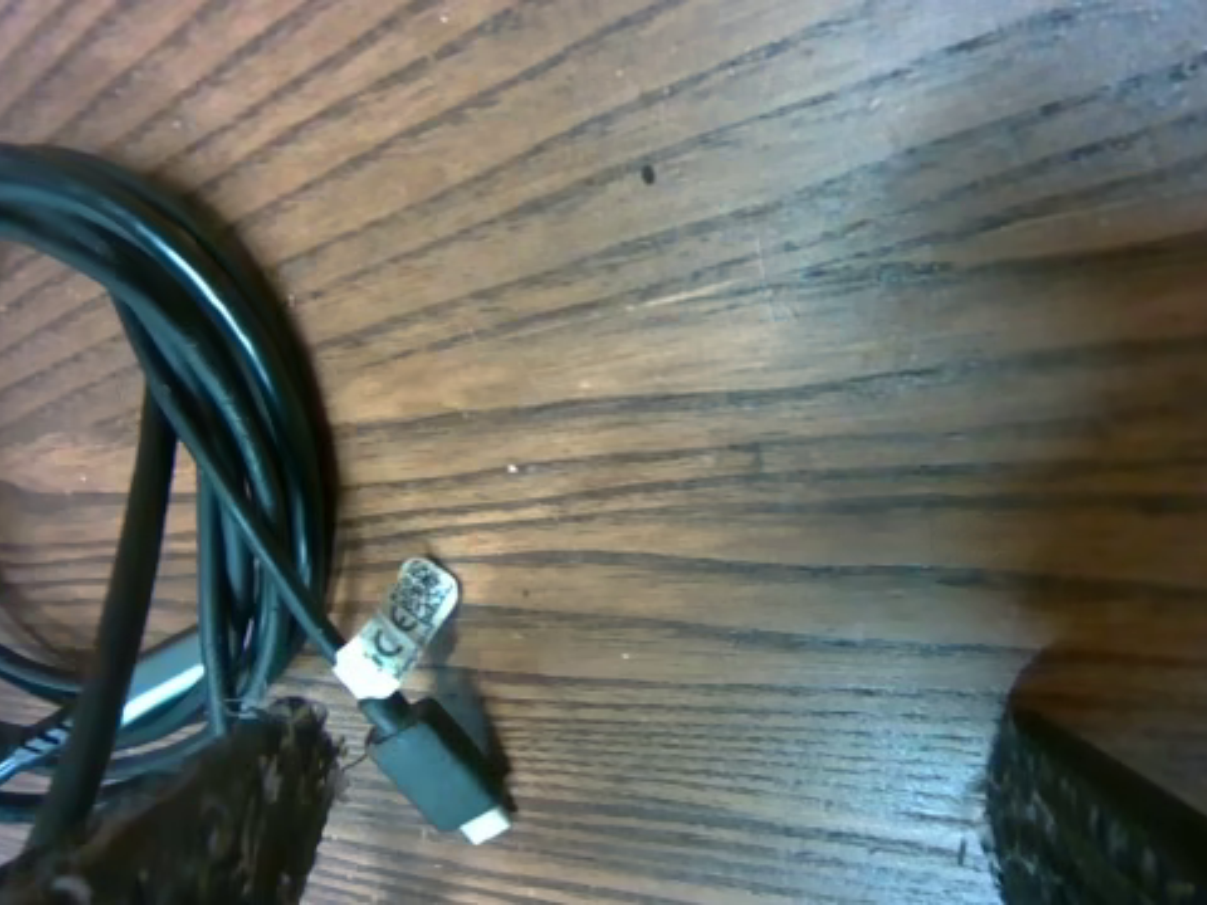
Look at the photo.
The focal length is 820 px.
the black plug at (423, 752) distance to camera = 126 mm.
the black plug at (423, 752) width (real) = 13 mm.
